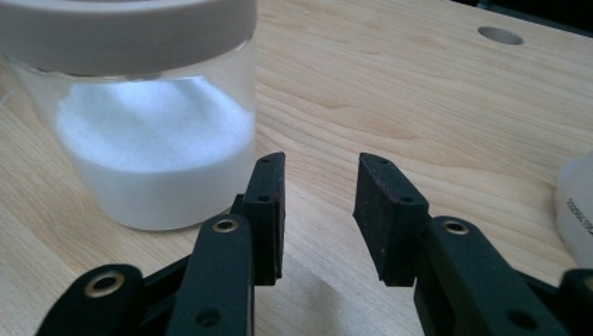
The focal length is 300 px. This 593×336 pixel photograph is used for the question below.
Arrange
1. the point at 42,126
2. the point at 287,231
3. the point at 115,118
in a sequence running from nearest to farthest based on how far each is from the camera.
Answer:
the point at 115,118 < the point at 287,231 < the point at 42,126

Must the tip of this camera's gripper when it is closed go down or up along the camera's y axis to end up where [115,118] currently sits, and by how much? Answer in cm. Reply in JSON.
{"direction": "up", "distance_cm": 2.3}

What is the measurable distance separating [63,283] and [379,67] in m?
0.248

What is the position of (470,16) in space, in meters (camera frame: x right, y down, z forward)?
(0.218, -0.190, 0.375)

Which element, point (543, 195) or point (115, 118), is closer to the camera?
point (115, 118)

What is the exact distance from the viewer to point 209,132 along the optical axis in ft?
0.337

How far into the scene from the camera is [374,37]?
30.1 centimetres

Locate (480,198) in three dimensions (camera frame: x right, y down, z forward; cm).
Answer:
(10.0, 1.6, 16.3)

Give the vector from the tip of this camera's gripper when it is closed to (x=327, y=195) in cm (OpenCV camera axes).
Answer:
(0.8, 0.5, 4.2)

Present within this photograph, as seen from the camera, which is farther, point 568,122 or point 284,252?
point 568,122

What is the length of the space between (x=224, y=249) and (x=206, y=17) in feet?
0.189

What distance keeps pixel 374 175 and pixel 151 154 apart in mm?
71

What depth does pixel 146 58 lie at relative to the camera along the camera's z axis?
74mm

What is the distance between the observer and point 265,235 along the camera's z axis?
0.251 ft

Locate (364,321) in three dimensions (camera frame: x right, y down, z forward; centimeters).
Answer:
(2.6, 5.7, 11.4)

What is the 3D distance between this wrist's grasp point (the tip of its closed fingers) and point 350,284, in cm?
4.2

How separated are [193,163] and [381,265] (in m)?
0.070

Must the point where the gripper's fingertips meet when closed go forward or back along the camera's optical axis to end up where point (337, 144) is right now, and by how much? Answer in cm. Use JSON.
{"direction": "forward", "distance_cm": 7.0}

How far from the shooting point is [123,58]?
7.3cm

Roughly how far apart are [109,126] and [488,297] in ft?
0.335

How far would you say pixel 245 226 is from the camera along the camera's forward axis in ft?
0.235

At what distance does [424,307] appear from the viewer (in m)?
0.070

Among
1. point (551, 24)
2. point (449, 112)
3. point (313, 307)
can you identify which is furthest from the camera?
point (551, 24)

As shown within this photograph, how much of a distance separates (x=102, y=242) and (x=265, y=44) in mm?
206

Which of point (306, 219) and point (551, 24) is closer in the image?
point (306, 219)

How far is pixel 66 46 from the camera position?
0.227ft

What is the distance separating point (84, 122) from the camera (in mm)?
89
